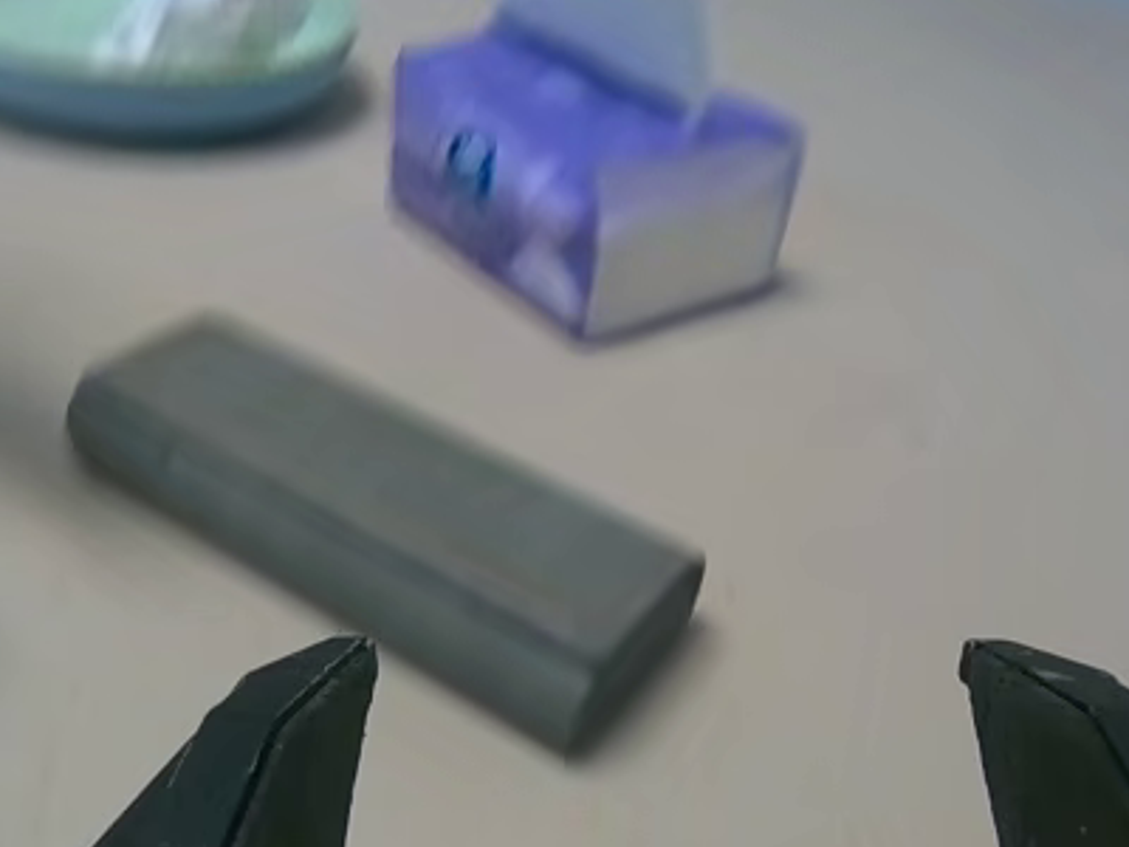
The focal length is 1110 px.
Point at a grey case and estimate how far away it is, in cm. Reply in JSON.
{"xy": [486, 571], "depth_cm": 23.8}
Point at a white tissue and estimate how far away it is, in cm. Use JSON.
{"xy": [630, 21], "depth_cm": 35.2}
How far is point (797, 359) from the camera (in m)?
0.391
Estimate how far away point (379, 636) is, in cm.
25.2
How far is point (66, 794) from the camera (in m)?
0.210
